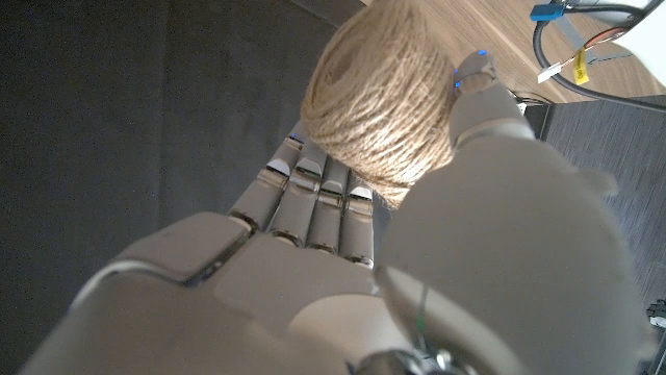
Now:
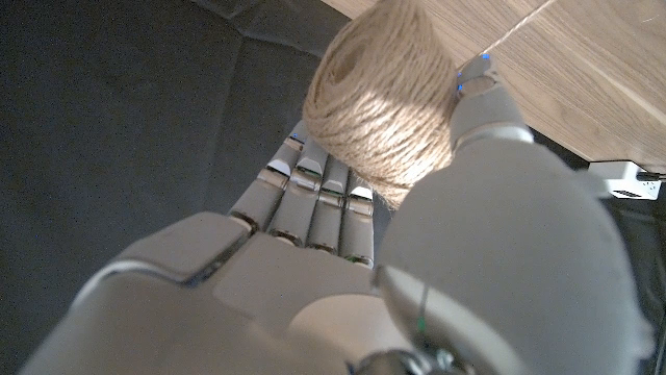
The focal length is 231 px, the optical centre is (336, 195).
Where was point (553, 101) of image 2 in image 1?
[452, 36]
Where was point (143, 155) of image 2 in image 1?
[87, 82]
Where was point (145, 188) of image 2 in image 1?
[97, 115]
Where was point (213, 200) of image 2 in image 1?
[170, 126]
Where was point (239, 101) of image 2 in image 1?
[180, 27]
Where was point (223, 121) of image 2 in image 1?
[166, 47]
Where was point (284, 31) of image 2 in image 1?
out of view
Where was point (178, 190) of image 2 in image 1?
[133, 117]
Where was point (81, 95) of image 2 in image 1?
out of view
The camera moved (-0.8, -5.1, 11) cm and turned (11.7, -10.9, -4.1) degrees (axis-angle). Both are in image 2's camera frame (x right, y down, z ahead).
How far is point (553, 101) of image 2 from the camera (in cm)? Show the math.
In image 1: (452, 36)
Lens distortion: small, but non-square pixels can throw off triangulation
Depth ≈ 44.6 cm
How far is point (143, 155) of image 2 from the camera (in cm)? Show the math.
In image 1: (87, 82)
Lens distortion: small, but non-square pixels can throw off triangulation
Depth ≈ 36.8 cm
